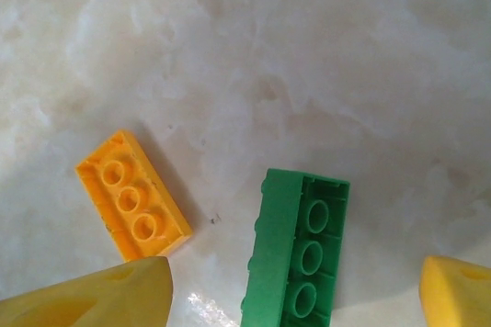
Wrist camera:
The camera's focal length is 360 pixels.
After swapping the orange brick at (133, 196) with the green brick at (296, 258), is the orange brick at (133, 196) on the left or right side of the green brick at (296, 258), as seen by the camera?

right

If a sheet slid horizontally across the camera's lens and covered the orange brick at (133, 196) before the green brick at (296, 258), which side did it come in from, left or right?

left

